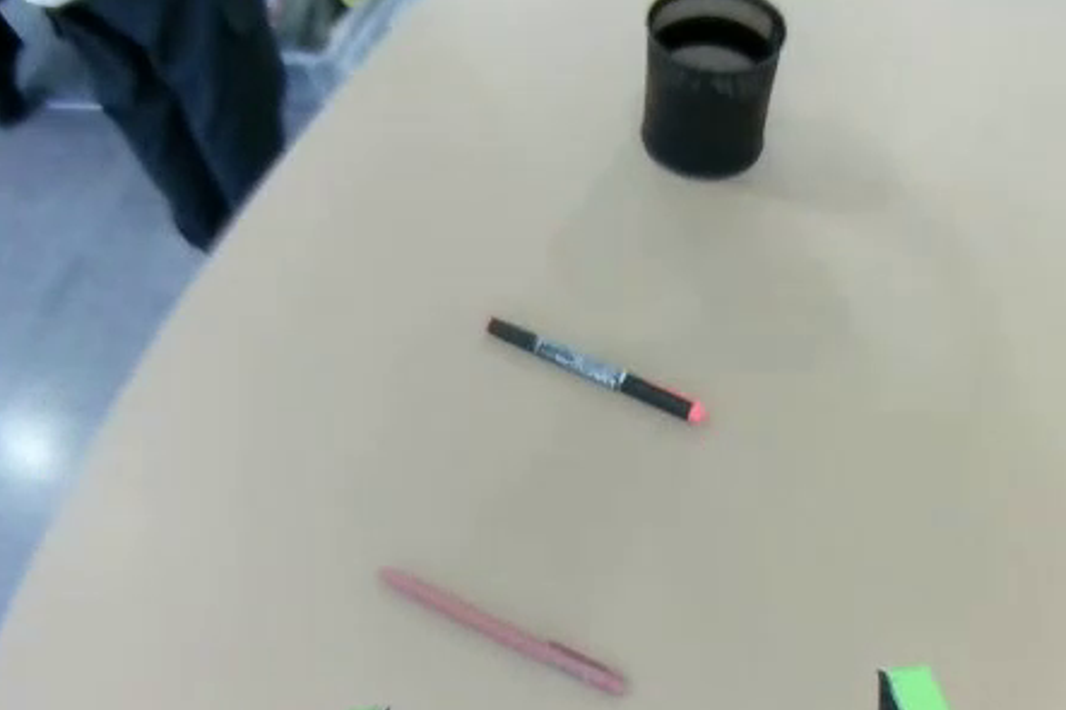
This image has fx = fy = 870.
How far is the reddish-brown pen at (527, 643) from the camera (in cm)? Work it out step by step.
Actual size ≈ 14.0 cm
Edge pixels: (381, 575), (625, 688)
Size in pixels = sqrt((625 - 381)^2 + (688 - 575)^2) = 269 px
Depth = focal length * actual size / size in pixels = 870 * 14.0 / 269 = 45.3 cm
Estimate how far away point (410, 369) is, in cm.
48.9
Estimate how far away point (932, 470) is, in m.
0.473
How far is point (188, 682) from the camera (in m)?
0.424
